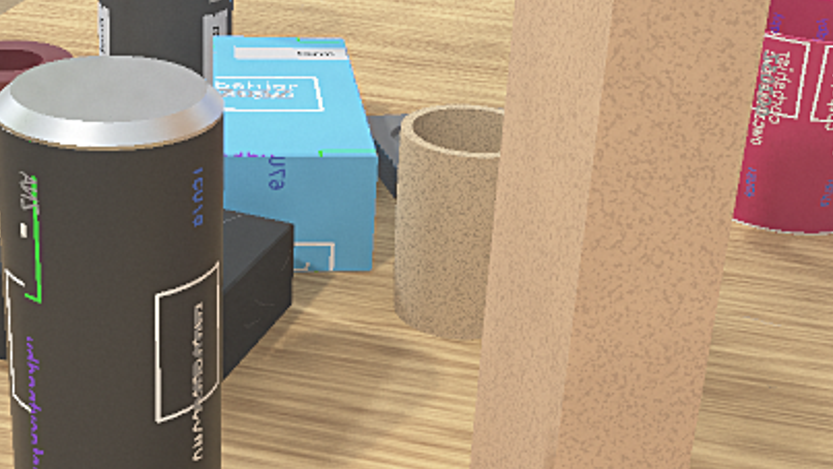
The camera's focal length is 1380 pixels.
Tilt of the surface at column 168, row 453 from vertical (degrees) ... 0°
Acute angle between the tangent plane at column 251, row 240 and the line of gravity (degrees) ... 90°
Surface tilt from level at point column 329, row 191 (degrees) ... 90°
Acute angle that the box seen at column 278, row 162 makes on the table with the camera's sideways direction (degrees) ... 82°
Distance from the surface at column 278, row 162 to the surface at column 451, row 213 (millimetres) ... 76 mm
